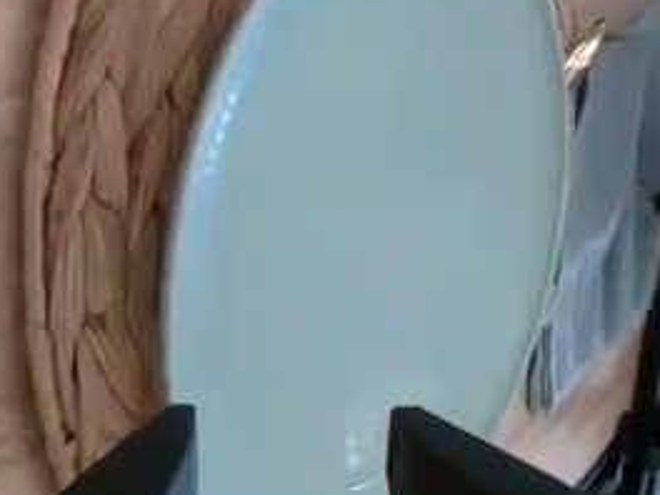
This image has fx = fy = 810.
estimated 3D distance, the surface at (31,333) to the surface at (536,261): 0.283 m
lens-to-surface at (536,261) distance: 0.420 m
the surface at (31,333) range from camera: 0.201 m
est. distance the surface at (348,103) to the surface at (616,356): 0.512 m
